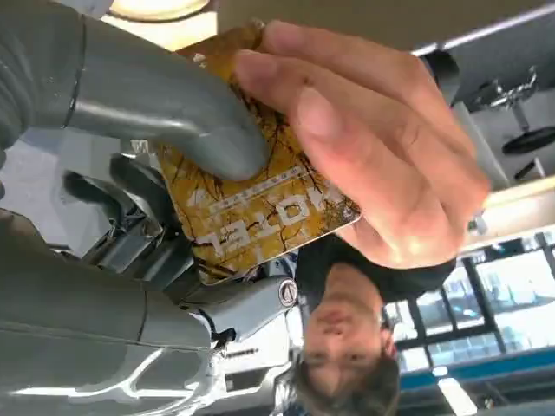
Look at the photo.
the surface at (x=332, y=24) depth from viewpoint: 25 centimeters.
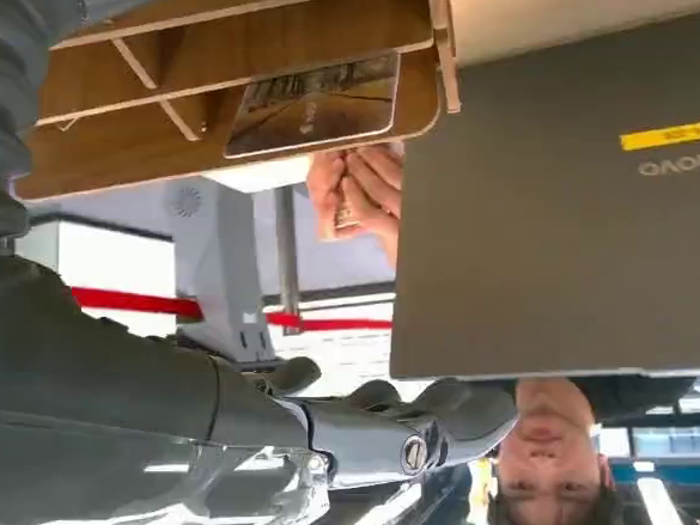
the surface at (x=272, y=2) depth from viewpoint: 15 centimeters.
